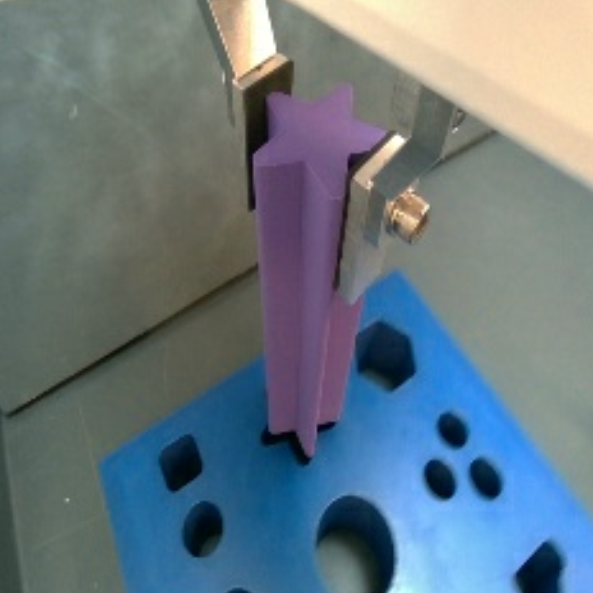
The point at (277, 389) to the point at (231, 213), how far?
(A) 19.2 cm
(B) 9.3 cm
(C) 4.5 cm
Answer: A
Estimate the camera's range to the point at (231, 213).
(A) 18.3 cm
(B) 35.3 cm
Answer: B
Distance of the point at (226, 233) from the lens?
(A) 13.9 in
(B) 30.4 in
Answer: A
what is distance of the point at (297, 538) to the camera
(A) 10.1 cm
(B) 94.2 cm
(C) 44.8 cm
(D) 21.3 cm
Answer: D
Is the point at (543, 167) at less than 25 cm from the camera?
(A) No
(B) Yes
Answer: A
